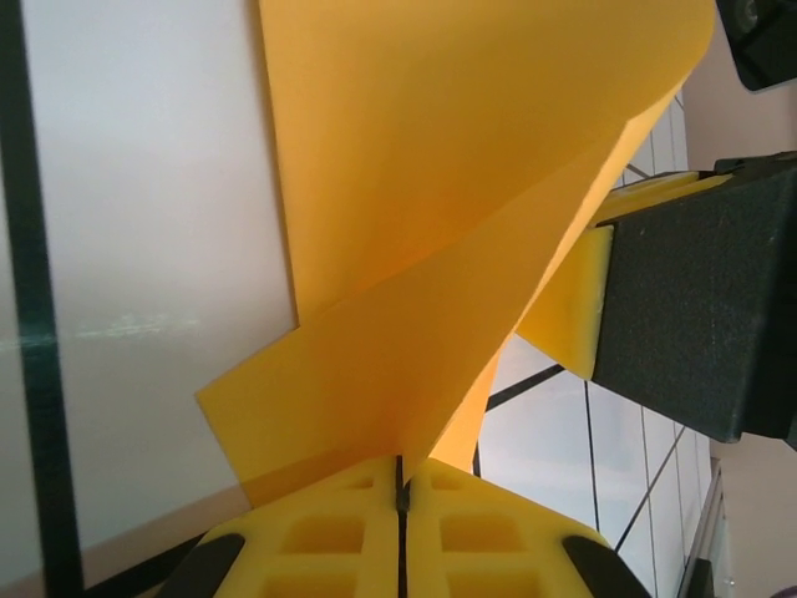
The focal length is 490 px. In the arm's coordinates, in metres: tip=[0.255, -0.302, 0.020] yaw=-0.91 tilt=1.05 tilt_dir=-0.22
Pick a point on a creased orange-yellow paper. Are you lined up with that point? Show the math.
Creased orange-yellow paper: pixel (457, 133)
Spot straight below the gripper: (357, 473)
Gap right in the picture ~ -0.012 m, after correcting for the viewing angle (in raw pixels, the point is right of the landing spot)
Gap up in the picture ~ 0.060 m
Picture right, in the arm's axes = (cos(yaw), sin(yaw)) = (cos(-0.91), sin(-0.91)) = (0.614, -0.790)
Picture up, in the arm's axes = (-sin(yaw), cos(yaw)) = (0.790, 0.614)
Move = gap right * picture right + gap up * picture up = -0.012 * (0.614, -0.790) + 0.060 * (0.790, 0.614) = (0.040, 0.046) m
New position = tip + move = (0.255, -0.302) + (0.040, 0.046) = (0.295, -0.256) m
Distance to move = sqrt(0.040**2 + 0.046**2) = 0.061 m
Lined up (within 0.02 m)? 0.061 >= 0.02, so no
